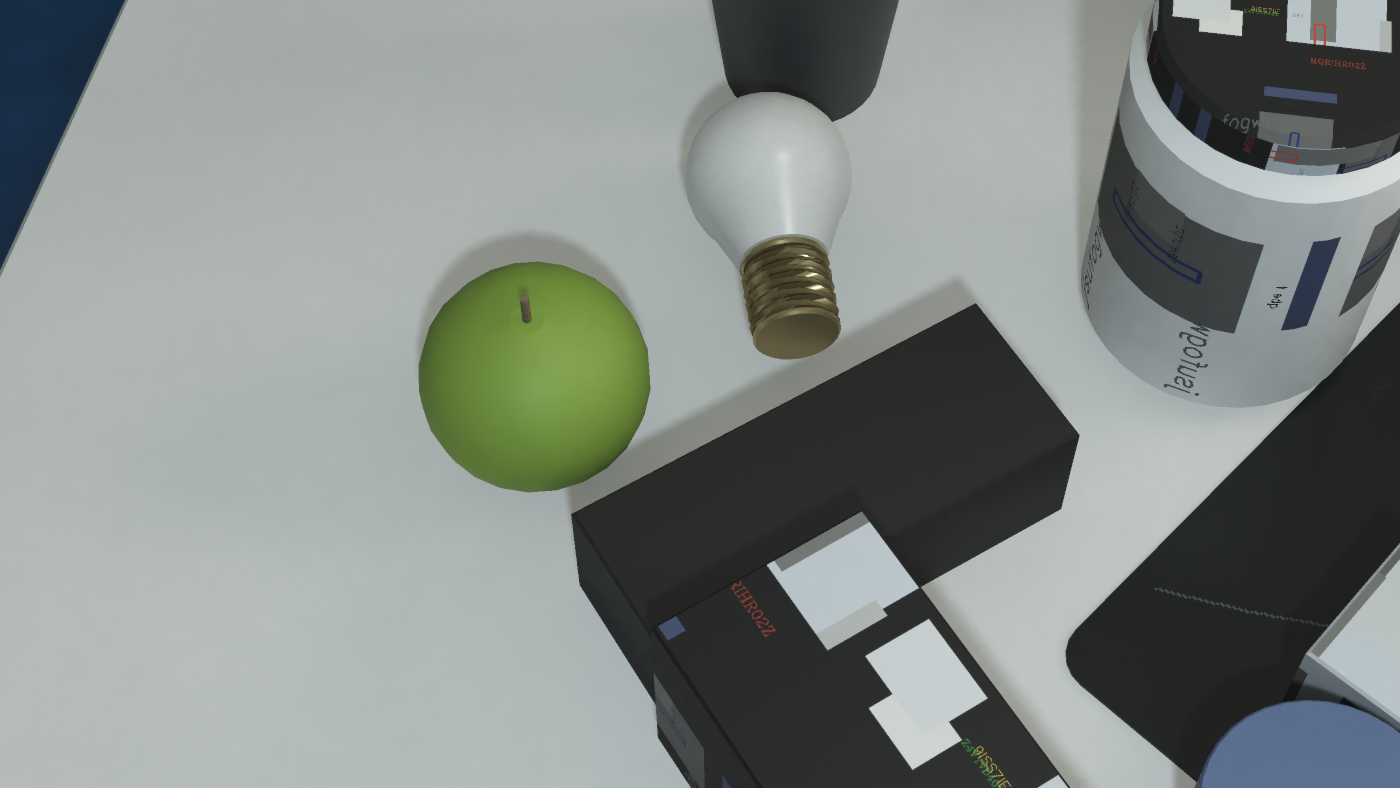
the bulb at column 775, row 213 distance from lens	26 inches.
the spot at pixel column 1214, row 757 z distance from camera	23 inches.
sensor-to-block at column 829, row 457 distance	25 inches.
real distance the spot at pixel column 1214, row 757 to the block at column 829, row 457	5 inches.
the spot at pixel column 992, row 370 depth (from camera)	25 inches.
